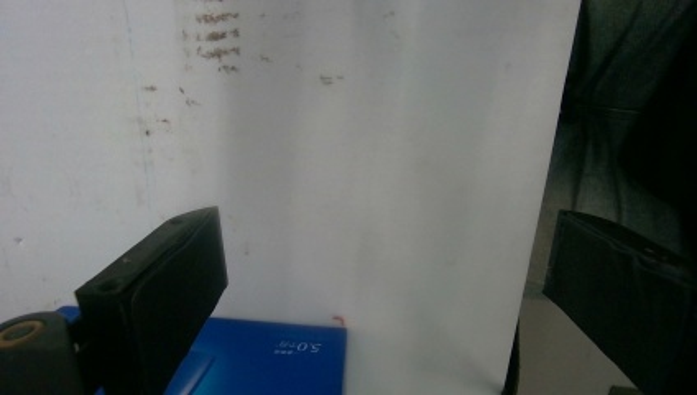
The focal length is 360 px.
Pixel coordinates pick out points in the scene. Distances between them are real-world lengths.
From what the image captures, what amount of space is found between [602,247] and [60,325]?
10.3 cm

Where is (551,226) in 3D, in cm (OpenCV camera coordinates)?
(22.3, 3.1, 39.0)

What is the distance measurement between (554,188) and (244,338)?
0.35 m

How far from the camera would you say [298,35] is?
239mm

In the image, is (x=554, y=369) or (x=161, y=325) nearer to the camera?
(x=161, y=325)

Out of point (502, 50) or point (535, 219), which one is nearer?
point (502, 50)

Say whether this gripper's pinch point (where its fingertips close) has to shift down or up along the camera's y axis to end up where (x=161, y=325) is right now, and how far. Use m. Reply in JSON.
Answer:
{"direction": "down", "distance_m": 0.017}

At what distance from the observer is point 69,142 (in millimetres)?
265

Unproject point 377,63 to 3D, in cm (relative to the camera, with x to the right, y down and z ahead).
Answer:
(1.9, -9.1, 24.1)

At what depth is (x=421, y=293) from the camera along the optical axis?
285 mm

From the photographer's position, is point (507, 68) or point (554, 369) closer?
point (507, 68)

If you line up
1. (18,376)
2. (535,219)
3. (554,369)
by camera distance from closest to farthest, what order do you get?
(18,376), (535,219), (554,369)

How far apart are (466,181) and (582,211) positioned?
8.18 inches

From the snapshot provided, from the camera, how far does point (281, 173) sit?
264mm

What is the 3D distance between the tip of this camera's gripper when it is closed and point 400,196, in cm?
15.4

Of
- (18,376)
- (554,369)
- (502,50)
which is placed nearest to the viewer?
(18,376)

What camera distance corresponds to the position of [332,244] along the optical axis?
27.7 centimetres

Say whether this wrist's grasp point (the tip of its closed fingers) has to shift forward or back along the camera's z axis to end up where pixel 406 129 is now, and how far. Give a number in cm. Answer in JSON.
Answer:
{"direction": "forward", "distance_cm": 13.9}

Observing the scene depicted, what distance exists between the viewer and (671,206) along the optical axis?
33.6 cm

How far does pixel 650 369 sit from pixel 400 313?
235 mm

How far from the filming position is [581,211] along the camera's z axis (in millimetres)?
383

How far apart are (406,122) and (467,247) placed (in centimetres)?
10.7

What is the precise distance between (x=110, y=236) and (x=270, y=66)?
186 millimetres

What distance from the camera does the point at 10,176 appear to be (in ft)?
0.90

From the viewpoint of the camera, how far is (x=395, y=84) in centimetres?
24.4

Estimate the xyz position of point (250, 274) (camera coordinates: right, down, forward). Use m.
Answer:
(-0.079, 0.061, 0.287)

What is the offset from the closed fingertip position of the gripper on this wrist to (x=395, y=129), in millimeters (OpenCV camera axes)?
(23, -56, 139)
